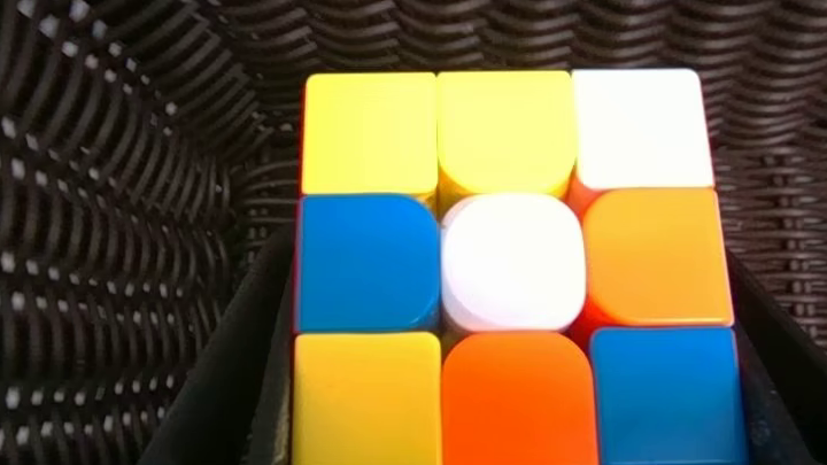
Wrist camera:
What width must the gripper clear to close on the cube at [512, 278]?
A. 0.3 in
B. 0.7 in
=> B
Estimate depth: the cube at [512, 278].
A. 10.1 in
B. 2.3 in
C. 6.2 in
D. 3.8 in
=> D
